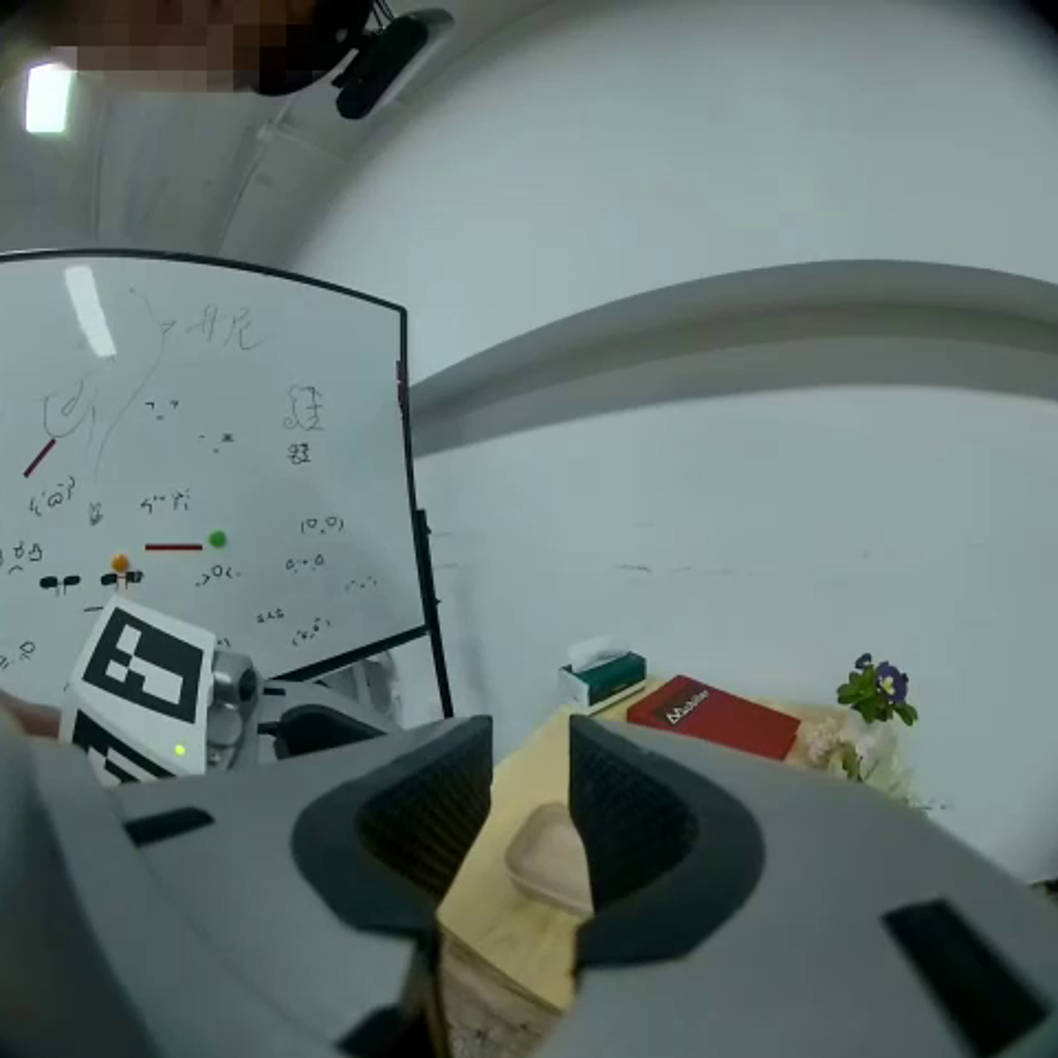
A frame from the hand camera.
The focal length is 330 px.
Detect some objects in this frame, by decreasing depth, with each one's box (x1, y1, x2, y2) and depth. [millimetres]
- green tissue box: [559, 651, 647, 710]; 551 mm
- red box: [627, 675, 801, 761]; 498 mm

